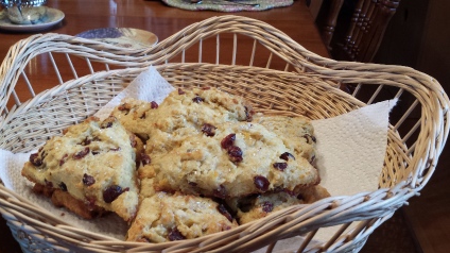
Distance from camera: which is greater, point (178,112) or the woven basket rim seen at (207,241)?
point (178,112)

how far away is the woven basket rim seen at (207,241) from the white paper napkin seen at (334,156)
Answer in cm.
21.3

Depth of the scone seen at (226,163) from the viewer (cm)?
44.8

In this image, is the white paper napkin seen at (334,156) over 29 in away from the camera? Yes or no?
no

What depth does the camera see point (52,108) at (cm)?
55.6

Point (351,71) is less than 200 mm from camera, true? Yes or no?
no

